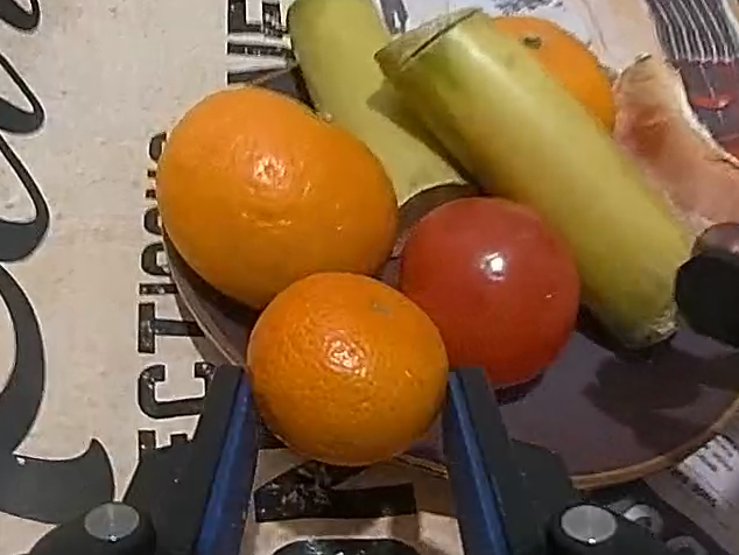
Q1. Which vertical edge of the picture, left or right, is furthest from the red tomato at (491, 288)?
A1. left

Q2. Suppose the small mandarin at (349, 370) gets packed so it sits right over the red tomato at (491, 288). In the photo, does the small mandarin at (349, 370) move right or left?
A2. right

